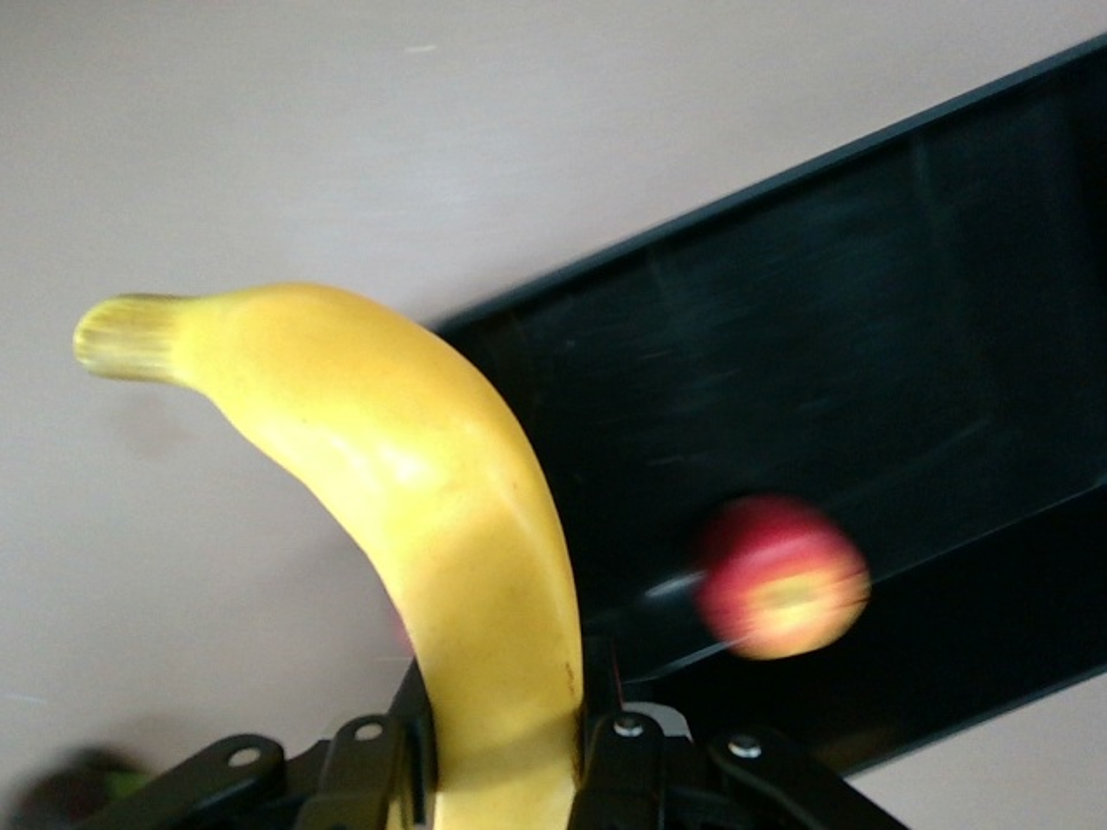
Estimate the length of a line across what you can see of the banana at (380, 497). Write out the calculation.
True size ~ 11.3 cm
Opposite edges: (224, 292), (575, 753)
Size in the image = sqrt((575 - 224)**2 + (753 - 292)**2) = 579 px
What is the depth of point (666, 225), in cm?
31.0
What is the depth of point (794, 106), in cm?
30.1
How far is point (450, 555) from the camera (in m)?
0.120
